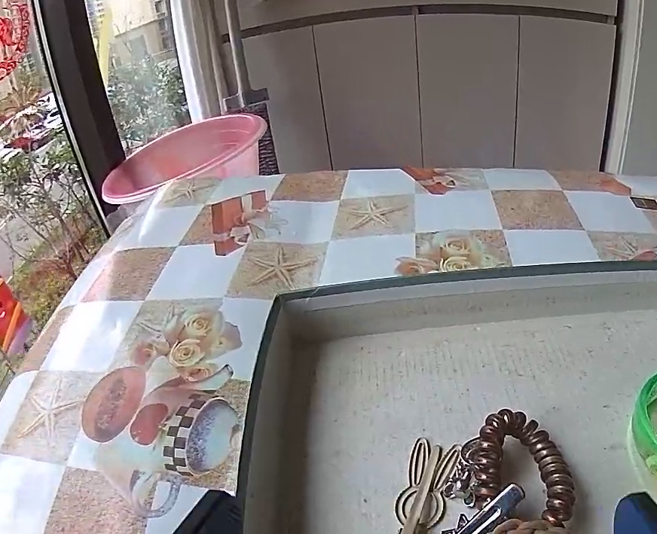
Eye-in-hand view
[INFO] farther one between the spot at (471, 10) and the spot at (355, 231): the spot at (471, 10)
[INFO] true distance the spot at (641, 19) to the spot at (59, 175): 149.5 cm
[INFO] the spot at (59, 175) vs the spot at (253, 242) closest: the spot at (253, 242)
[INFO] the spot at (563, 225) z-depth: 31.4 cm
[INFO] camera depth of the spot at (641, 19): 90.2 cm
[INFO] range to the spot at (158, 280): 33.0 cm
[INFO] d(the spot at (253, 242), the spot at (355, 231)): 7.7 cm
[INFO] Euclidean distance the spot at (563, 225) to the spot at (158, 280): 30.1 cm
